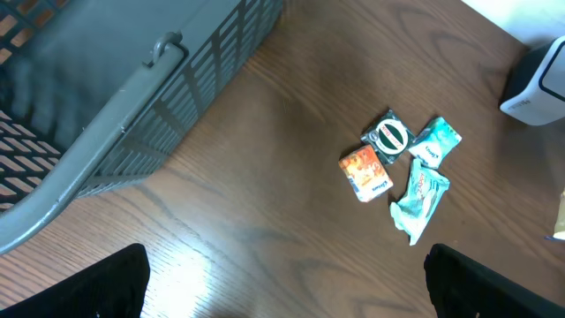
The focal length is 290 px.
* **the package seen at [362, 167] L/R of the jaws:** Right.
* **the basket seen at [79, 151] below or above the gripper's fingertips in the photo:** Above.
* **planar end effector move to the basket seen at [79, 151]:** Left by 10.3 cm / up by 1.2 cm.
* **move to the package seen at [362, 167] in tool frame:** Right by 11.7 cm / down by 12.8 cm / forward by 31.1 cm.
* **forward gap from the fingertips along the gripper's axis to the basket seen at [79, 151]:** 6.0 cm.
